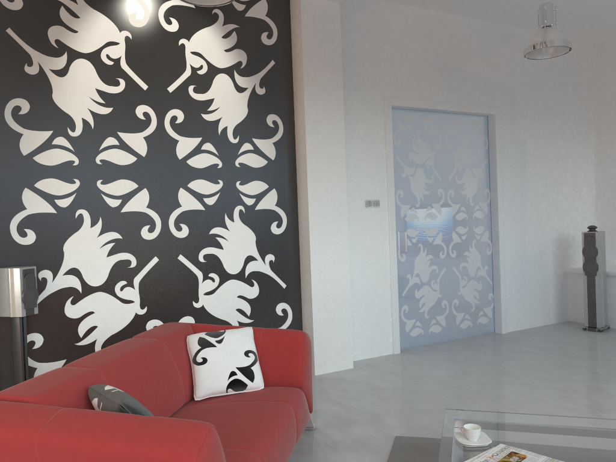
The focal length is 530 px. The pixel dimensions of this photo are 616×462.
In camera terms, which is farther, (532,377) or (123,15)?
(532,377)

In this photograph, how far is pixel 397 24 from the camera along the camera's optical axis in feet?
17.6

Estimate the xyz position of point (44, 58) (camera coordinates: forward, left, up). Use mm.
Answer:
(3847, 1902, 1247)

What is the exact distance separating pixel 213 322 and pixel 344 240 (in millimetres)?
1357

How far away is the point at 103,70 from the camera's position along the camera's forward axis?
4.04 meters

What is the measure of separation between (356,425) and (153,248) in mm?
2040

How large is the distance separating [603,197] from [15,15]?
6624 millimetres

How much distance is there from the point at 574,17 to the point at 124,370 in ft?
19.5

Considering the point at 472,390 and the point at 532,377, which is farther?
the point at 532,377

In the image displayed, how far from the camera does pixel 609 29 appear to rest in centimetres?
635

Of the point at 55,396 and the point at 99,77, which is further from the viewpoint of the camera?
the point at 99,77

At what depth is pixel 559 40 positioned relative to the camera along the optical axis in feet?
14.3

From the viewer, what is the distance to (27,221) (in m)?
3.79

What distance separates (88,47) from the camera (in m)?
3.98

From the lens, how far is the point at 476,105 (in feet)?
19.2

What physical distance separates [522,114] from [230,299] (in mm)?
4072

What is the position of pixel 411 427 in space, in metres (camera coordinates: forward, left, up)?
(3.43, -0.66, -1.26)

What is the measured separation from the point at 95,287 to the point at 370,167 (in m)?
2.71

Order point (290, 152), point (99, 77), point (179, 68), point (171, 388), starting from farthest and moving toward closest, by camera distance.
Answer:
point (290, 152) → point (179, 68) → point (99, 77) → point (171, 388)

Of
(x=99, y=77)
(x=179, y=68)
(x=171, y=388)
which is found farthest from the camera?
(x=179, y=68)

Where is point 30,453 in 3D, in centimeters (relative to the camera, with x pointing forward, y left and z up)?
(178, 93, -74)

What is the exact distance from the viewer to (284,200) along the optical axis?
4.75 metres

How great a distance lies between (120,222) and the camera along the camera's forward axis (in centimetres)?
409
